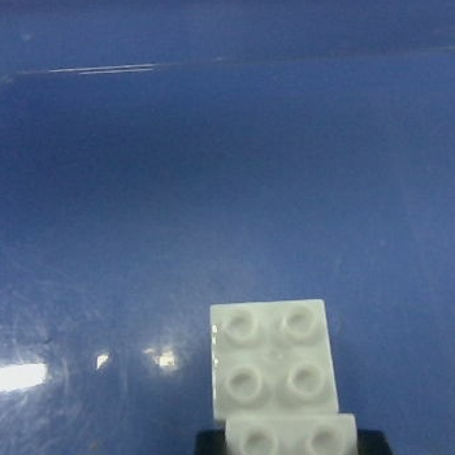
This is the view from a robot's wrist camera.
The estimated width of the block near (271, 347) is 3.1 cm.
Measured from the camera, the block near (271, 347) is 15.9 cm away.
